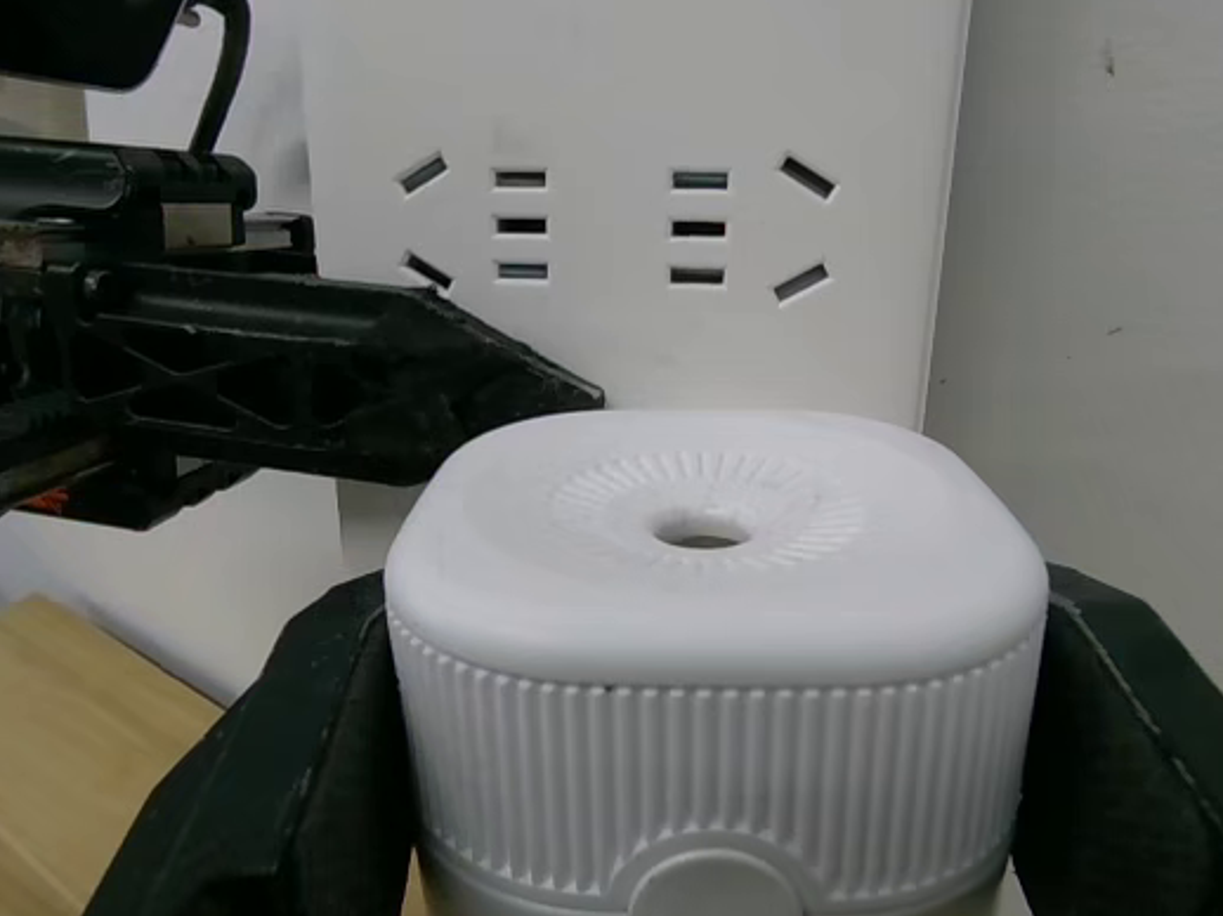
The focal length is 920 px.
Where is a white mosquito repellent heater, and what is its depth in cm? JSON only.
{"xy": [709, 633], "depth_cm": 6.4}
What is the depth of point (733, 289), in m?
0.12
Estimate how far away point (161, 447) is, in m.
0.13
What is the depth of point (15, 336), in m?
0.12
